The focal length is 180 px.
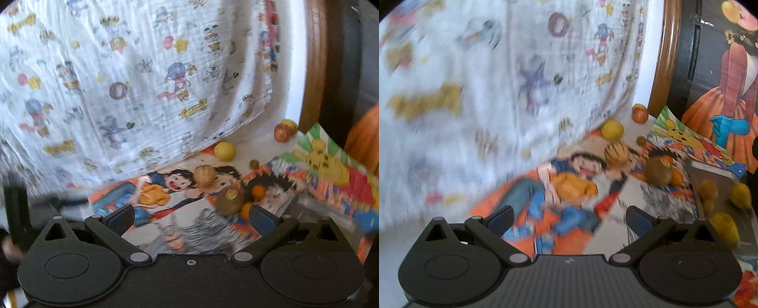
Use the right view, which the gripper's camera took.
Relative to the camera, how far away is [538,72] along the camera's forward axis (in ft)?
0.604

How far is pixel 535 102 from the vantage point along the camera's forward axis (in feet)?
0.667

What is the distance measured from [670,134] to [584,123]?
1.376 ft

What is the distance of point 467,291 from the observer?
0.036 meters

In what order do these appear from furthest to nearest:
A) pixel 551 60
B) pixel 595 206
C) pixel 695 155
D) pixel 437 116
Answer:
pixel 695 155 > pixel 595 206 > pixel 551 60 > pixel 437 116

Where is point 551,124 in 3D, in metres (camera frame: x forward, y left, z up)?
(0.242, 0.026, 0.056)

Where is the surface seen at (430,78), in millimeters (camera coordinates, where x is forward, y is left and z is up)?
(95, 113, 70)

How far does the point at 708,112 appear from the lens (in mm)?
668

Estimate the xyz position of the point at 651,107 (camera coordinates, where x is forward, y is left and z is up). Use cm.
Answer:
(66.2, -34.9, 24.2)

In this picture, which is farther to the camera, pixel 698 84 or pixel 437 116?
pixel 698 84

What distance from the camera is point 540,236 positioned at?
0.201 m

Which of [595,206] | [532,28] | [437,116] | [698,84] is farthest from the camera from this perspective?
[698,84]

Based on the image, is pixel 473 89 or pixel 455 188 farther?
pixel 455 188

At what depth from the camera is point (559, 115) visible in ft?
0.819

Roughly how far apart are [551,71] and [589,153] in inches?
8.47

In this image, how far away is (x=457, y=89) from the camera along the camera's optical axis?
0.121 metres

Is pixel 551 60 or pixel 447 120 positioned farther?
pixel 551 60

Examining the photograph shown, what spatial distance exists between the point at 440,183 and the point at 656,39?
0.795 m

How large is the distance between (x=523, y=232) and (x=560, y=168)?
0.146 metres

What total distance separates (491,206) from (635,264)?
214 millimetres

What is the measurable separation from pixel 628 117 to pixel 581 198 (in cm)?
47.8

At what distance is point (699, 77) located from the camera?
0.623 meters

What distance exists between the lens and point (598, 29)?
0.229 meters
